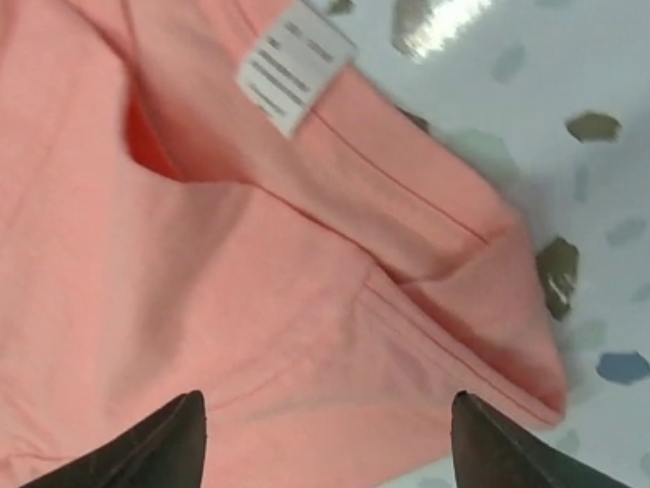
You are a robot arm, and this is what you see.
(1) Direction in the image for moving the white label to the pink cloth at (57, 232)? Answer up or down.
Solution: Down.
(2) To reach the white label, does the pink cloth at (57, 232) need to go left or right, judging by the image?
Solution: Right.
